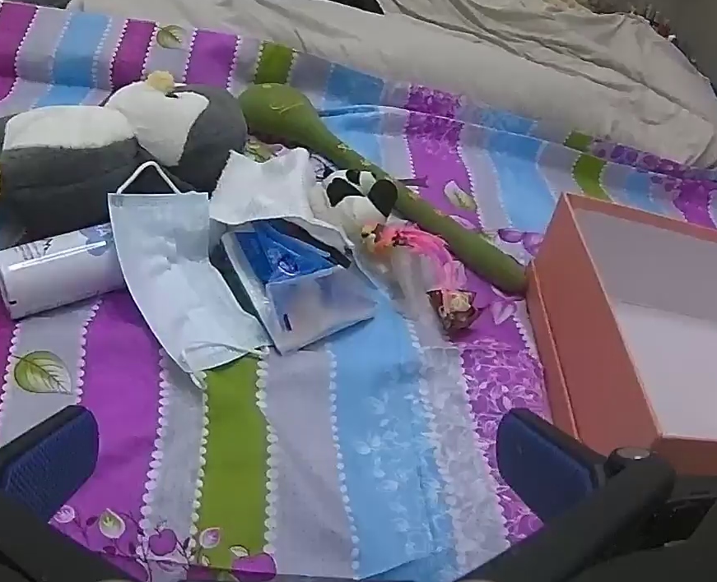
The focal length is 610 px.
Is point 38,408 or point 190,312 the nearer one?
point 38,408

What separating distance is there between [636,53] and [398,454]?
1207 millimetres

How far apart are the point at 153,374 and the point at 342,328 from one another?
0.17 m

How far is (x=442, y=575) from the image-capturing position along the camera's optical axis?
1.242 ft

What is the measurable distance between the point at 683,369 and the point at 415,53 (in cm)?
58.2

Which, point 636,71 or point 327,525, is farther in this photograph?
point 636,71

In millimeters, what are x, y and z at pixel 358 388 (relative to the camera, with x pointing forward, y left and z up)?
(487, -1, -77)

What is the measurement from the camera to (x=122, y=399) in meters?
0.43

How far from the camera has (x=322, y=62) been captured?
2.724 feet

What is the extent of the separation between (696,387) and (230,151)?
54.8 cm

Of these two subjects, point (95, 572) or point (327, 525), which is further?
point (327, 525)

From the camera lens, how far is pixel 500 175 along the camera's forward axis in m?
0.81

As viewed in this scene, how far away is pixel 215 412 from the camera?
438 millimetres

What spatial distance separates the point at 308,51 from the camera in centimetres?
83.3

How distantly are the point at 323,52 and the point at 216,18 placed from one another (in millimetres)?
168

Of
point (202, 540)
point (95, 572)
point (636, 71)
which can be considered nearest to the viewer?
point (95, 572)

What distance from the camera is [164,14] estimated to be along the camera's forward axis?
818 millimetres

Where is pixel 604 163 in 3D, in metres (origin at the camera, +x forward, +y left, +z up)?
(0.852, -0.368, 0.185)

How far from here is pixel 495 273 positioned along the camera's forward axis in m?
0.63

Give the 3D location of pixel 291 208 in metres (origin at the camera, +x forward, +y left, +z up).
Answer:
(0.534, 0.058, 0.072)

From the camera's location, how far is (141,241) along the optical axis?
508 mm

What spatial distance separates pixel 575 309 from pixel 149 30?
67.9 cm

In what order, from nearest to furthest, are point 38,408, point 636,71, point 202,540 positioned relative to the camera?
point 202,540 → point 38,408 → point 636,71
